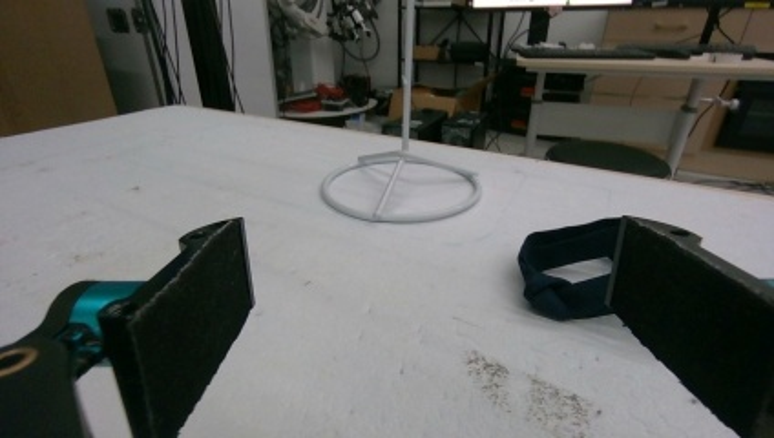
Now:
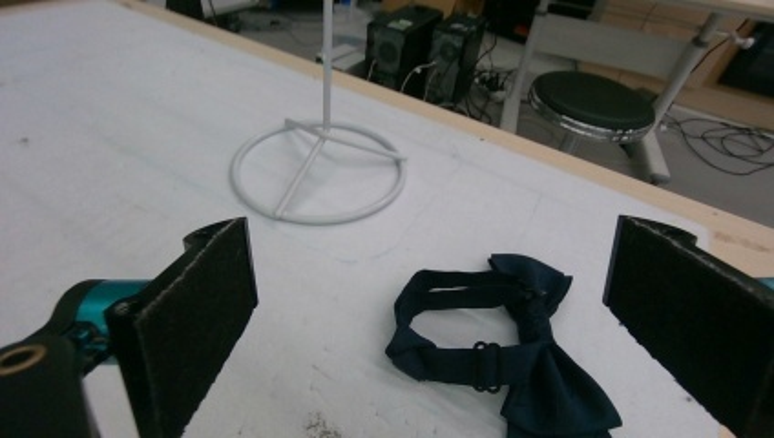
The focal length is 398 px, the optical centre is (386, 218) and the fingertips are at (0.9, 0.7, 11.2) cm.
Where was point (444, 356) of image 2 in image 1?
[581, 290]
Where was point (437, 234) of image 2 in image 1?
[527, 221]
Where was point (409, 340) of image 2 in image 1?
[544, 281]
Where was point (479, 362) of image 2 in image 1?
[617, 287]
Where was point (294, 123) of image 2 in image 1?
[368, 157]
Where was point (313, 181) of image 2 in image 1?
[397, 196]
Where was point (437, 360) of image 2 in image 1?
[574, 295]
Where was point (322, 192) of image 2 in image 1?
[409, 202]
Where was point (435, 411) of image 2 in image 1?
[590, 343]
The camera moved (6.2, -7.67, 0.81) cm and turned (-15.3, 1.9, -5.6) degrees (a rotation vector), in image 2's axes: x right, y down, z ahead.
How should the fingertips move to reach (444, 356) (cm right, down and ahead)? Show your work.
Same point in image 1: (581, 290)
Lens distortion: small
Corrected for the turn = (581, 290) rotated by (15.3, -1.9, 5.6) degrees = (559, 200)
Parallax in y = 200 - 356 = -156 px
Pixels from centre = 200 - 218 = -18 px
Depth = (focal length · move down - pixels from centre · move ahead) / parallax = (398 · (-7.67) - (-18) · 0.81) / (-156) = (-3052.66 - (-14.58)) / (-156) = -3038.08 / (-156) = 19.5 cm
Right of the camera = (x - centre x) · depth / focal length = (444 - 386) · 19.5 / 398 = 2.8 cm
Down from the camera = (y - centre y) · depth / focal length = (356 - 218) · 19.5 / 398 = 6.8 cm
From the fingertips = (right, down, depth) - fingertips = (2.8, 6.8, 19.5) - (0.9, 0.7, 11.2) = (1.9, 6.1, 8.3) cm
Between the fingers? no
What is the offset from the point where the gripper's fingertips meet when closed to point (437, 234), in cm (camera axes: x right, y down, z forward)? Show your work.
Same point in image 1: (527, 221)
Lens distortion: small
Corrected for the turn = (527, 221) rotated by (15.3, -1.9, 5.6) degrees = (520, 127)
Parallax in y = 127 - 234 = -107 px
Pixels from centre = 127 - 218 = -91 px
Depth = (focal length · move down - pixels from centre · move ahead) / parallax = (398 · (-7.67) - (-91) · 0.81) / (-107) = (-3052.66 - (-73.71)) / (-107) = -2978.95 / (-107) = 27.8 cm
Right of the camera = (x - centre x) · depth / focal length = (437 - 386) · 27.8 / 398 = 3.6 cm
Down from the camera = (y - centre y) · depth / focal length = (234 - 218) · 27.8 / 398 = 1.1 cm
From the fingertips = (right, down, depth) - fingertips = (3.6, 1.1, 27.8) - (0.9, 0.7, 11.2) = (2.7, 0.4, 16.6) cm
Between the fingers? no
